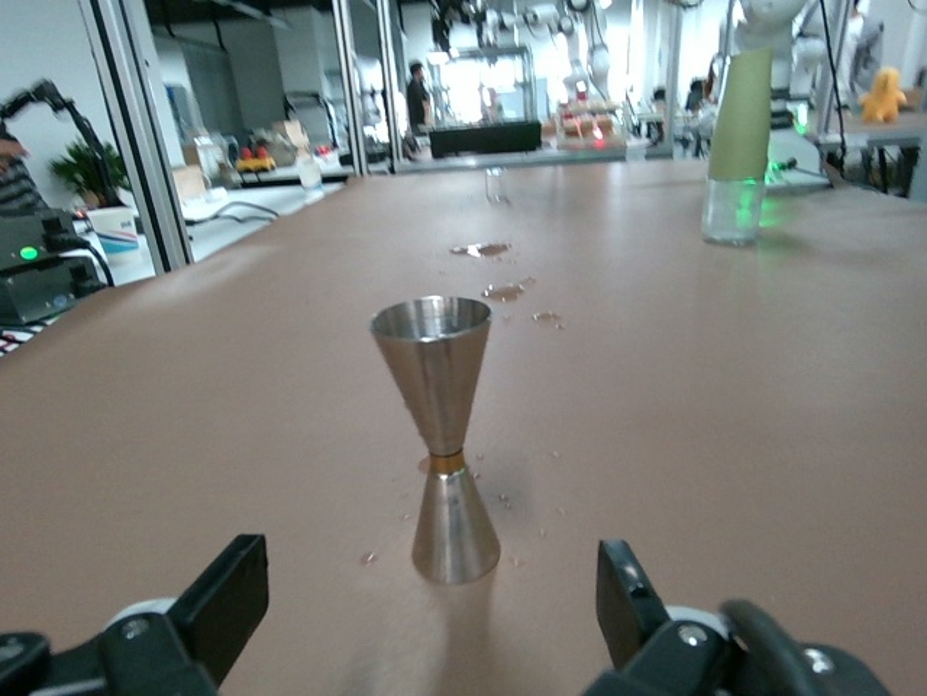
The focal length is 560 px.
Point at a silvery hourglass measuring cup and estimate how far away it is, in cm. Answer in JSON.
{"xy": [442, 437], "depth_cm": 22.6}
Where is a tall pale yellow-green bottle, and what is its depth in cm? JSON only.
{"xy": [739, 139], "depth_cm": 70.5}
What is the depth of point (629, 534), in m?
0.264
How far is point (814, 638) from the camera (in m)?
0.207
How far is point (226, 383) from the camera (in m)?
0.449
